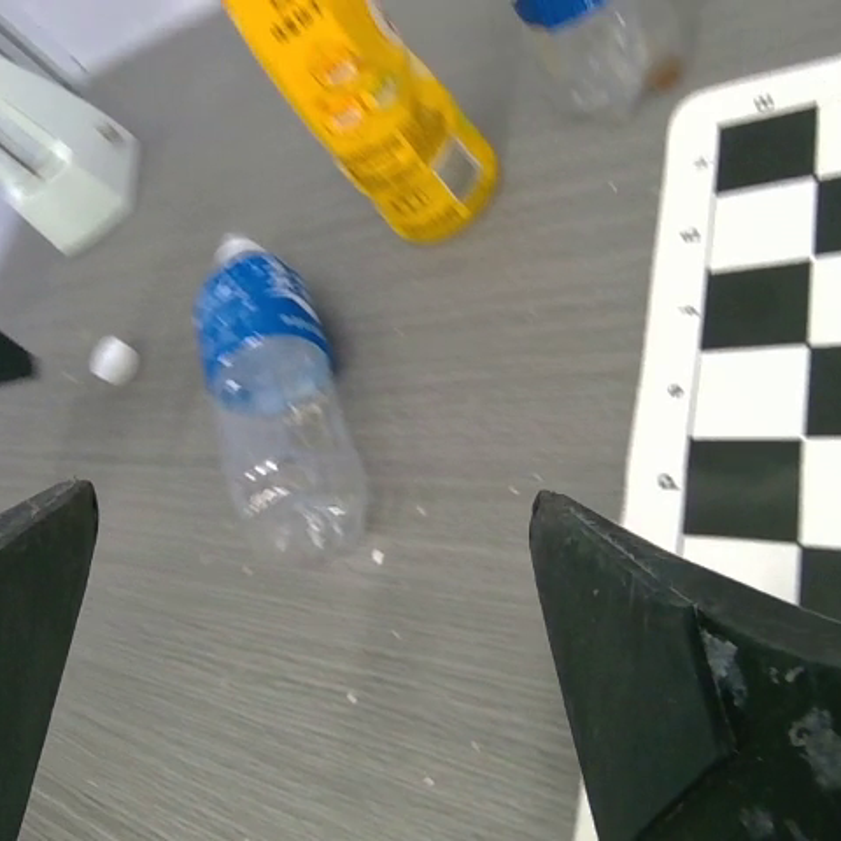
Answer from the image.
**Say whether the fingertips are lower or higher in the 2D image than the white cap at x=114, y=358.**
lower

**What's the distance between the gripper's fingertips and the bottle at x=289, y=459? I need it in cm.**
21.3 centimeters

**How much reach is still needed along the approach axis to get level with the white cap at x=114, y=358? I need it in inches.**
11.7 inches

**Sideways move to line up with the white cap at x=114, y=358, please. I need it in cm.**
14.7 centimeters to the left

